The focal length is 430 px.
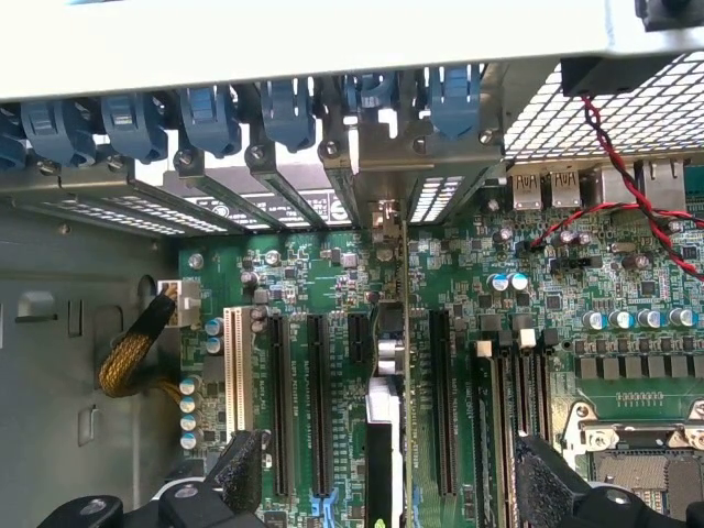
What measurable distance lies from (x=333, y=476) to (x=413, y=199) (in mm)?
147

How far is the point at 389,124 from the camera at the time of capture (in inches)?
4.58

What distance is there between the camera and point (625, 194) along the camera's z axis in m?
0.189

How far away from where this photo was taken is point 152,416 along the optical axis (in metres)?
0.211

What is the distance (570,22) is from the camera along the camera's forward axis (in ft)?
0.234

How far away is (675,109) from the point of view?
0.135 meters

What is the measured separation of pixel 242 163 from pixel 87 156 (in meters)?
0.041

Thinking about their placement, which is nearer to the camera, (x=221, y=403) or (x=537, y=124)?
(x=537, y=124)

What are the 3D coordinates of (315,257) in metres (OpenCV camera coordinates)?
(-0.019, -0.006, 0.226)

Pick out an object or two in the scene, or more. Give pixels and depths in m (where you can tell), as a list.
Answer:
- green motherboard [616, 364]: 0.206 m
- gpu [385, 380]

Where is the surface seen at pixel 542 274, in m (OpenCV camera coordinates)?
(0.096, 0.003, 0.216)

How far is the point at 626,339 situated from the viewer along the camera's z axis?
0.211m

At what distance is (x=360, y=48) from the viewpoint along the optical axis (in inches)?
2.90

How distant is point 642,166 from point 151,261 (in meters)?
0.234

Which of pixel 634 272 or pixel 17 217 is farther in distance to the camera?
pixel 634 272

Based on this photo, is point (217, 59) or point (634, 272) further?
point (634, 272)

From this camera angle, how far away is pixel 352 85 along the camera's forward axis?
109 mm

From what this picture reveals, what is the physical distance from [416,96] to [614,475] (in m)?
0.204
